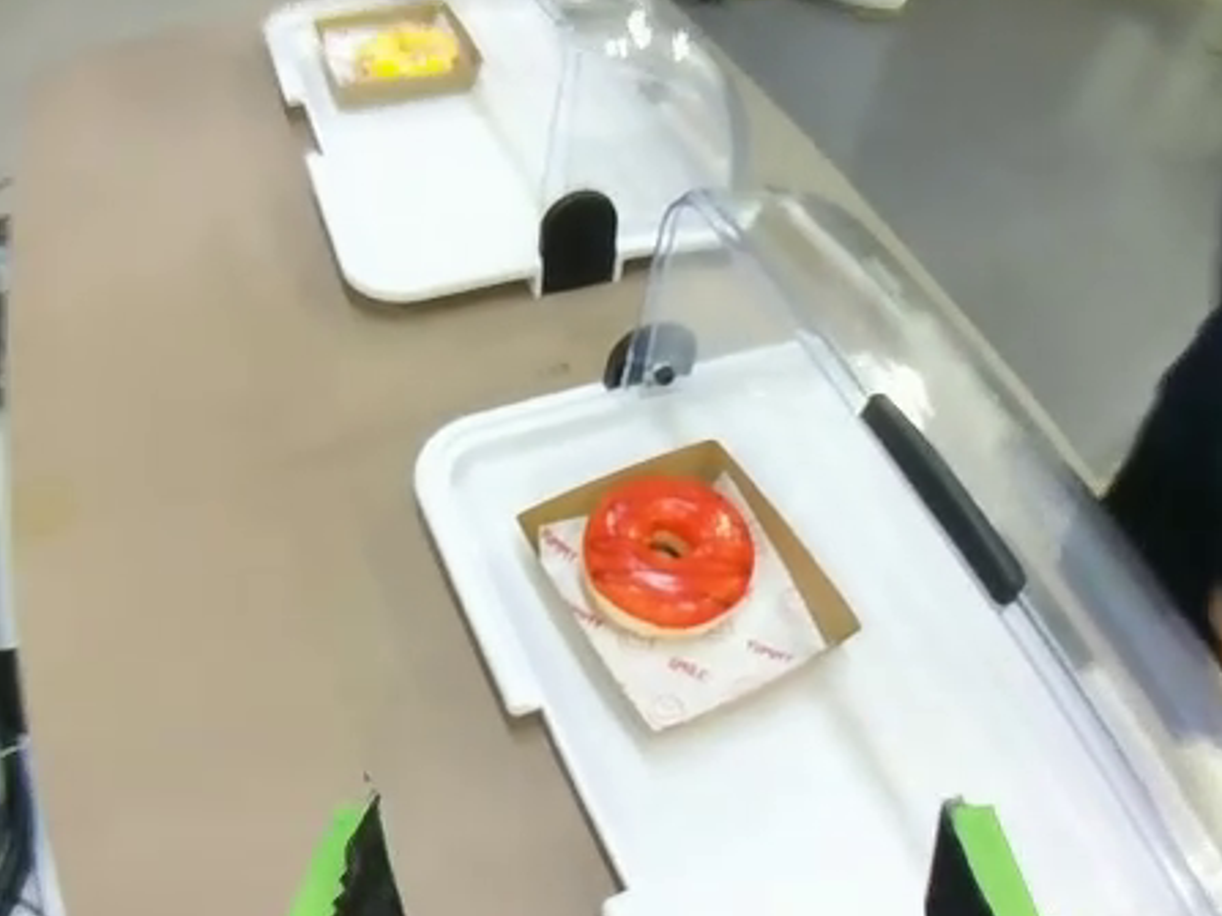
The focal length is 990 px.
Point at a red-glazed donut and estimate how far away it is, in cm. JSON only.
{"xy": [668, 542], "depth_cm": 52.1}
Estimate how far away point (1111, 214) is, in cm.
236.3
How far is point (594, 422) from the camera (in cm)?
57.1
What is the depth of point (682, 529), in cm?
51.8
